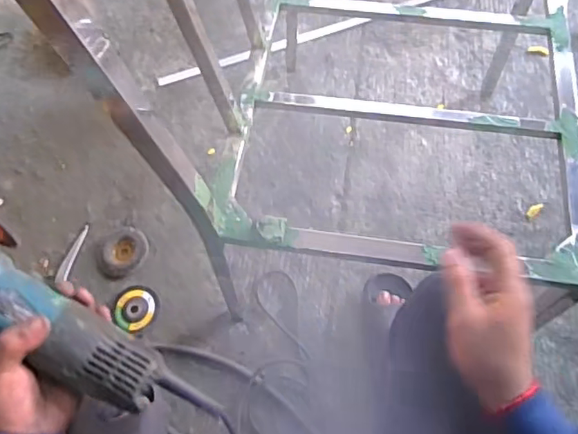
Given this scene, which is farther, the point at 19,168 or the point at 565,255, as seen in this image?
the point at 19,168

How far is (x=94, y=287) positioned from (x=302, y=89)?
64.4cm

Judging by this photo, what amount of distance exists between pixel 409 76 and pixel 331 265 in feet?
1.756

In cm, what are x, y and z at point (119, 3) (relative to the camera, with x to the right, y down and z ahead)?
(-45.0, -57.5, 139.9)

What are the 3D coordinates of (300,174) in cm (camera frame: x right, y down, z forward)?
(2.8, -10.2, 122.0)

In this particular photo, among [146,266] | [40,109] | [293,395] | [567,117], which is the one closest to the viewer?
[567,117]

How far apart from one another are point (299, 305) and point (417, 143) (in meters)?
0.468

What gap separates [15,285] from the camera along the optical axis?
497 mm

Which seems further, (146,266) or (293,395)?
(146,266)

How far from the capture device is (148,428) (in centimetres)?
96.5

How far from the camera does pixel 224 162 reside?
72.4cm

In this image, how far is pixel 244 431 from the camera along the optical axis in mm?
1014

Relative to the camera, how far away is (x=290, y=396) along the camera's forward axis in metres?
1.033

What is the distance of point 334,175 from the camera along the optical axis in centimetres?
121.6

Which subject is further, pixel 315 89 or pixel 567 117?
pixel 315 89

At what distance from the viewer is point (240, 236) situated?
0.686m

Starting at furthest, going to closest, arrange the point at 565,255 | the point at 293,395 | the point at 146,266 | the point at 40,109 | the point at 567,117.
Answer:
the point at 40,109, the point at 146,266, the point at 293,395, the point at 567,117, the point at 565,255

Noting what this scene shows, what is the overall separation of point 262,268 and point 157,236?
23.1 cm

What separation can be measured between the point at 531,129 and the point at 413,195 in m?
0.482

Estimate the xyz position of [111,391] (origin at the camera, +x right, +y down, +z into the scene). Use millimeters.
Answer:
(-146, 140, 491)

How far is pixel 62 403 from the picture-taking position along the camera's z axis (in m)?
0.512

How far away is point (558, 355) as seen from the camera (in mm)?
1064

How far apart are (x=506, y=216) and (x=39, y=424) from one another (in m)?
0.979
